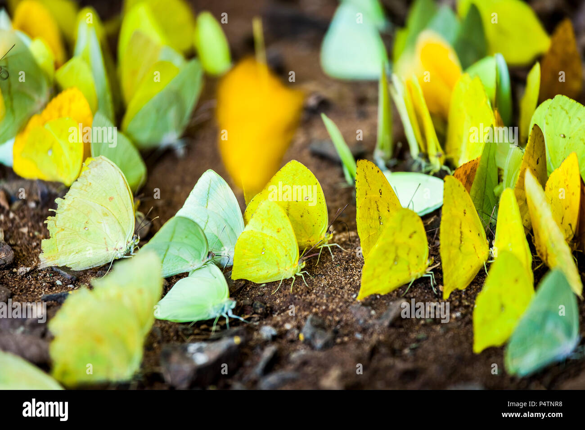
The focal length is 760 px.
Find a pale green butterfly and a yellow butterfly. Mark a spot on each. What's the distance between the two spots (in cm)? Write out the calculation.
Pale green butterfly: pixel (107, 324), depth ≈ 21.7 cm
Yellow butterfly: pixel (550, 235), depth ≈ 23.3 cm
Gap across the image ≈ 13.5 cm
Depth gap = 23.3 - 21.7 = 1.6 cm
Straight-line distance = sqrt(gap across the image^2 + depth gap^2) = sqrt(13.5^2 + 1.6^2) = 13.6 cm
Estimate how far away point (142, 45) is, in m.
0.336
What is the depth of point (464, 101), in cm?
29.3
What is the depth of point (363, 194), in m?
0.249
